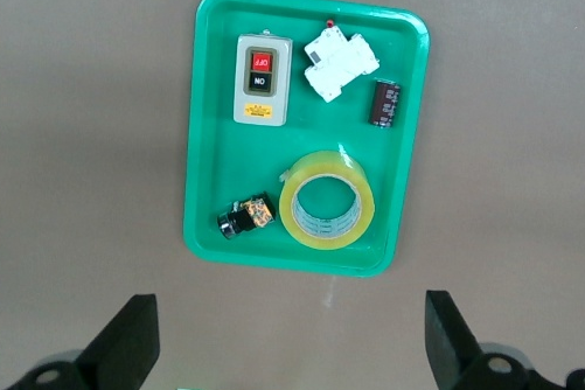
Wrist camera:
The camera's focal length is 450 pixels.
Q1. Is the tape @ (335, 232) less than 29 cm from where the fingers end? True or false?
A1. False.

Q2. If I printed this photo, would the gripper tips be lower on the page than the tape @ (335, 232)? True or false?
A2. True.

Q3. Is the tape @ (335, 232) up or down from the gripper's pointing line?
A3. down

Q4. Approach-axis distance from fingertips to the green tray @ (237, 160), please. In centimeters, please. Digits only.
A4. 40.4

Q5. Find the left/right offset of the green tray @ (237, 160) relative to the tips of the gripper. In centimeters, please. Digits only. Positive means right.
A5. -9.7

